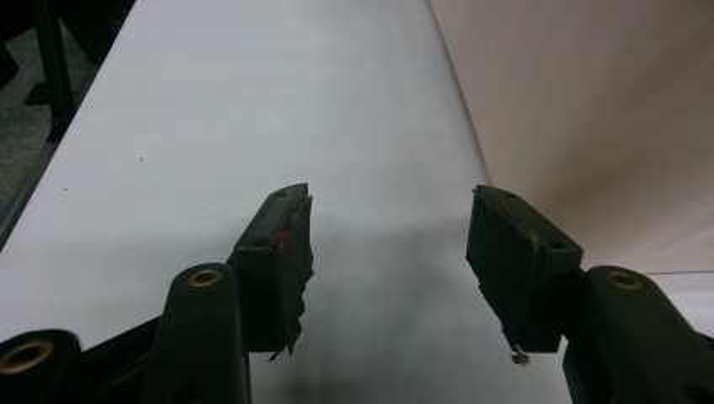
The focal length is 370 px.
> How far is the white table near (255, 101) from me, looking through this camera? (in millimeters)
174 millimeters
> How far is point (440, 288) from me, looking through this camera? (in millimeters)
123 millimeters
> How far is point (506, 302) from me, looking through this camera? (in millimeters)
81 millimeters
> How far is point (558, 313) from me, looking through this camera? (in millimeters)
73 millimeters
